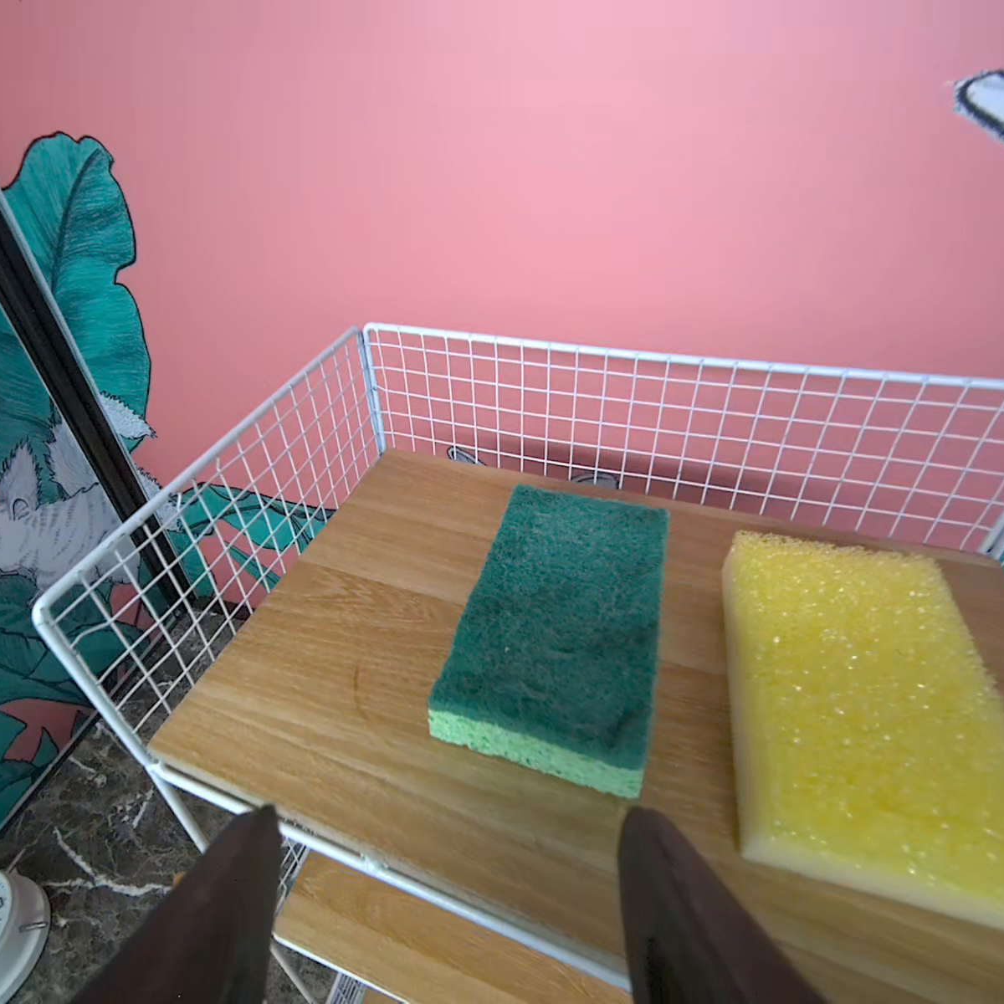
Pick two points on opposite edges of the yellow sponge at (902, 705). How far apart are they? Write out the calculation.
Actual span ≈ 11.3 cm
Opposite edges: (893, 552), (914, 906)
Span in the image = √((914 − 893)² + (906 − 552)²) = 355 px
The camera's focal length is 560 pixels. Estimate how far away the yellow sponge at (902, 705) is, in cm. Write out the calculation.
Distance from the camera = focal length × actual span / span in the image = 560 × 11.3 / 355 = 17.8 cm
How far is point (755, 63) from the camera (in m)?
0.339
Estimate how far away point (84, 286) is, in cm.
59.1
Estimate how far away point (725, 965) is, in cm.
6.3
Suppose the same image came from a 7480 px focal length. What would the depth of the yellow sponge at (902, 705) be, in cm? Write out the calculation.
Distance from the camera = focal length × actual span / span in the image = 7480 × 11.3 / 355 = 238.1 cm
